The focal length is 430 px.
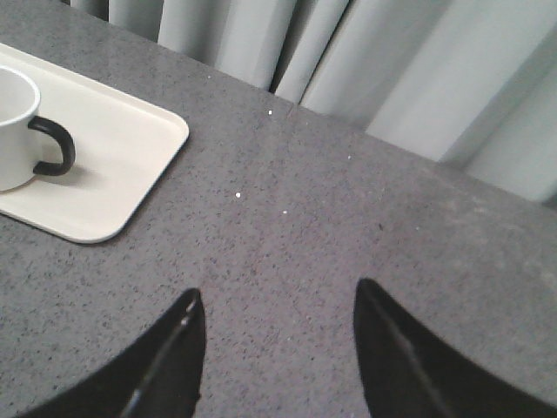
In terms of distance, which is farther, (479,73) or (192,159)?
(479,73)

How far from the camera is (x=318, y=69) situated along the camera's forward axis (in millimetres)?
619

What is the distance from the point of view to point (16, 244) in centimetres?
37.7

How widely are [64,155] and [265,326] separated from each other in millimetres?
243

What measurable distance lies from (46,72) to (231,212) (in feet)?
0.960

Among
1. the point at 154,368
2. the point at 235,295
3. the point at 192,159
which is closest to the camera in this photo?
the point at 154,368

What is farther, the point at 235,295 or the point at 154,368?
the point at 235,295

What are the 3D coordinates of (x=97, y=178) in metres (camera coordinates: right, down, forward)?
(-0.186, -0.021, 0.447)

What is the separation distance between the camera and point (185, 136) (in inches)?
20.18

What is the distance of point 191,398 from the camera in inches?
3.76

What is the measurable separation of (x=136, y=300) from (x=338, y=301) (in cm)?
19.6

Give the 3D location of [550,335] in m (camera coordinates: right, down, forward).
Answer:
(0.313, 0.156, 0.492)

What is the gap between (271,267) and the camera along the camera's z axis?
0.440m

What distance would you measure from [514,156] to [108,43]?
61.1 cm

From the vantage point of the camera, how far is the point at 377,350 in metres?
0.092

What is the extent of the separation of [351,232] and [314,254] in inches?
2.59

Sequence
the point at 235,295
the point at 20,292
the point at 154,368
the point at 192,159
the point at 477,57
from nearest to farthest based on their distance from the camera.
1. the point at 154,368
2. the point at 20,292
3. the point at 235,295
4. the point at 192,159
5. the point at 477,57

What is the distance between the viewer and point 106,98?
0.531 metres

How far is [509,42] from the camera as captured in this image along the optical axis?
0.519m

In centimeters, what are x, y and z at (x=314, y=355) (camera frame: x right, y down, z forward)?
(3.5, 14.2, 39.0)

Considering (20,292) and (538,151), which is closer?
(20,292)

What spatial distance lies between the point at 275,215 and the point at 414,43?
29.8cm

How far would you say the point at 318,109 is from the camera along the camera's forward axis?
655 mm
